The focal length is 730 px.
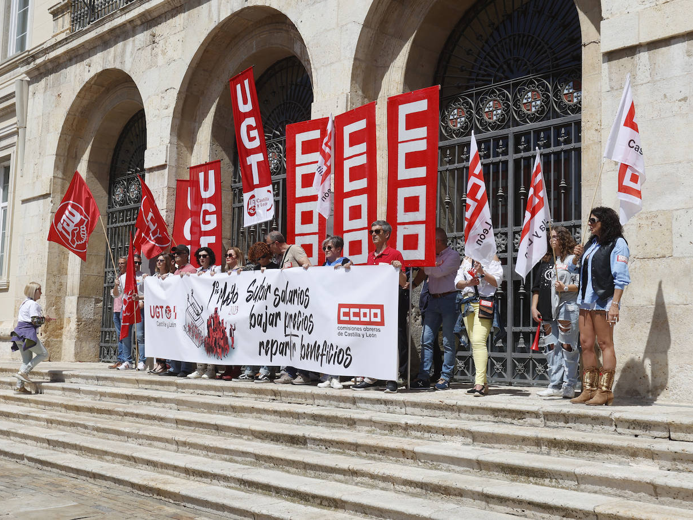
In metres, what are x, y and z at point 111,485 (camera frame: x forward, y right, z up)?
(6.39, -2.07, -1.98)

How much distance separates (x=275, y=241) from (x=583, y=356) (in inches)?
156

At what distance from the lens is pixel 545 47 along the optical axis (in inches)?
346

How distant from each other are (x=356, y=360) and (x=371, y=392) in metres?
0.39

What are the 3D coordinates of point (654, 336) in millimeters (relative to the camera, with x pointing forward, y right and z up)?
(6488, 2736, -681)

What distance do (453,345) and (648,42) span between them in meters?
3.45

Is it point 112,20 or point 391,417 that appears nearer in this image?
point 391,417

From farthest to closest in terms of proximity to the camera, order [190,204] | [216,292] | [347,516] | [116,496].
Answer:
[190,204]
[216,292]
[116,496]
[347,516]

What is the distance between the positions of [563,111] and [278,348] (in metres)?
4.24

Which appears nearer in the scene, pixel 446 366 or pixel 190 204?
pixel 446 366

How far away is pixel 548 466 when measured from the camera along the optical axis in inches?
186

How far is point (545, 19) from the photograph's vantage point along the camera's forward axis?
350 inches

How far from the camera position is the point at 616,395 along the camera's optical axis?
21.8ft

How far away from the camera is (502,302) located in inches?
342

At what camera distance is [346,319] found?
734 cm

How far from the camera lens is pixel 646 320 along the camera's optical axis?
654 centimetres

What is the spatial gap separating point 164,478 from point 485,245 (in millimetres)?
3560

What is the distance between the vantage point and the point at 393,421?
19.8 ft

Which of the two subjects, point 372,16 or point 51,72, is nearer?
point 372,16

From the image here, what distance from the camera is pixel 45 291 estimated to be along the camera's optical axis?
14616mm

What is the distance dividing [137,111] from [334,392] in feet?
32.1

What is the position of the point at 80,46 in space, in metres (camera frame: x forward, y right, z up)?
(14.46, -5.29, 4.23)

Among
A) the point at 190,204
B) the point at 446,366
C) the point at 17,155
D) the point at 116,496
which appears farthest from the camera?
the point at 17,155
